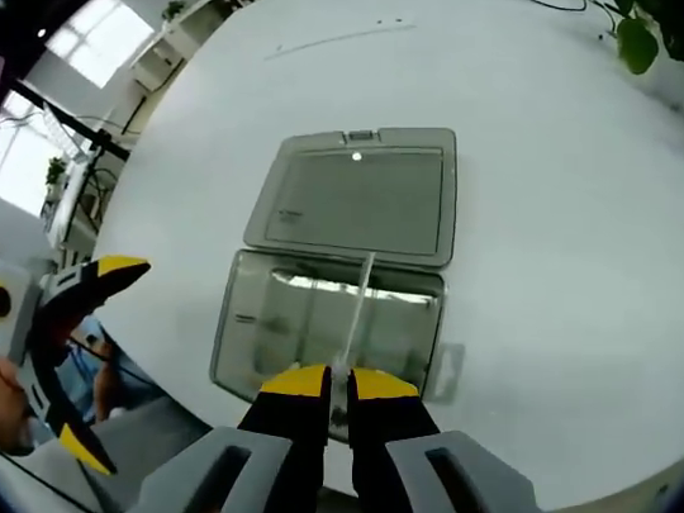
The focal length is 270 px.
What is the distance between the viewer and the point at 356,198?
20.5 centimetres

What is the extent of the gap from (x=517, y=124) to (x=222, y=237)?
1.102ft

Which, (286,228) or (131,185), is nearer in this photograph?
(286,228)

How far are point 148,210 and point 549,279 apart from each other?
55.7 centimetres

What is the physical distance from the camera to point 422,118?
233 millimetres

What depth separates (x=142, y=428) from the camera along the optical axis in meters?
0.196

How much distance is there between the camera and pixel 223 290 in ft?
0.864

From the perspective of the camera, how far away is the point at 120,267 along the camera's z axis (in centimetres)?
15.0

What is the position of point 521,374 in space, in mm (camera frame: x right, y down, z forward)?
(129, 86, 148)

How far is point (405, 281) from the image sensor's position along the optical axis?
0.594ft

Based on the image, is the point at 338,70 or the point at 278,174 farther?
the point at 338,70

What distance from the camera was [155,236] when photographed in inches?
13.80

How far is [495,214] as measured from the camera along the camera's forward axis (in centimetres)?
18.6

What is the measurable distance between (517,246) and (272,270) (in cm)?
20.6

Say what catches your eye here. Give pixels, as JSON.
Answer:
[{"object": "divider", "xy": [359, 305]}]

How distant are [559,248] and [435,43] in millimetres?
298

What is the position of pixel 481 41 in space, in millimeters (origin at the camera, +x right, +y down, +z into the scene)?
(189, -285, 234)

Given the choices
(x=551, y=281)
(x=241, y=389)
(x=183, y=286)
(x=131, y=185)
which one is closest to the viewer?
(x=551, y=281)
